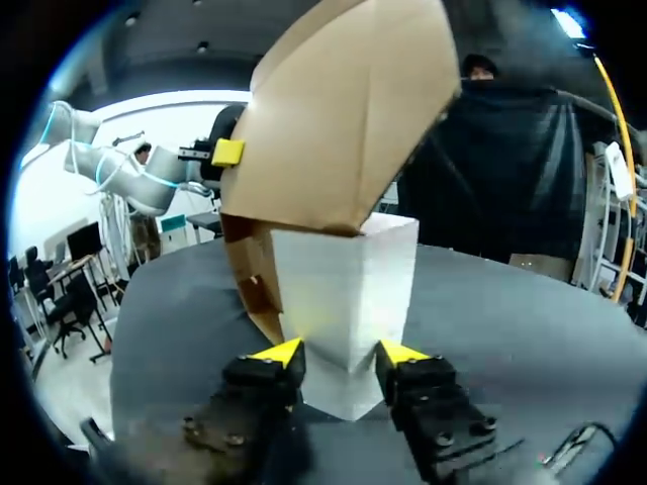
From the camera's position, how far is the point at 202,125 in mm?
2099

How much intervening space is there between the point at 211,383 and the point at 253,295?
5.06 inches

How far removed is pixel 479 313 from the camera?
234mm

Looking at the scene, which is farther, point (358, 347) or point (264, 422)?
point (358, 347)

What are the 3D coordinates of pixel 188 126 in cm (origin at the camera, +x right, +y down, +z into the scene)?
(-208.2, -184.2, 194.8)

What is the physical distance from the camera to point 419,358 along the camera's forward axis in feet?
0.265

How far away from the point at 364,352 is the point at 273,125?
15.0cm

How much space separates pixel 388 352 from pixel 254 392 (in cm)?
6.2

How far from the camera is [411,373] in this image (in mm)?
68

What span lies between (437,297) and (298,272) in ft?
0.840

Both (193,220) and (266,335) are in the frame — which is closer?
(266,335)

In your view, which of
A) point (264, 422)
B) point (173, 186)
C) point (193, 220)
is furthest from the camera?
point (193, 220)

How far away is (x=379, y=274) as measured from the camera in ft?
0.281

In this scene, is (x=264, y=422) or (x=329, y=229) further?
(x=329, y=229)

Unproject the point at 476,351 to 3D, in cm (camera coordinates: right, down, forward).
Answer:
(14.6, 9.7, 17.4)

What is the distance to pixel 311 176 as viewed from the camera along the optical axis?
0.301 feet

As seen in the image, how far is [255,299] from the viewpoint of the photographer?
0.254 metres

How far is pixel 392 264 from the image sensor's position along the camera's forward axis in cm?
9.1

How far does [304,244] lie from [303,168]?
0.125 feet

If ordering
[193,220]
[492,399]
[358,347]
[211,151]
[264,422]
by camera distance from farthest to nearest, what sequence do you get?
[193,220] → [211,151] → [492,399] → [358,347] → [264,422]

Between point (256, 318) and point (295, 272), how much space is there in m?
0.174

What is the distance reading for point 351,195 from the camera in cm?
7.8

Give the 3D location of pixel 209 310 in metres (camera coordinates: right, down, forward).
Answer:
(-0.185, 0.074, 0.258)
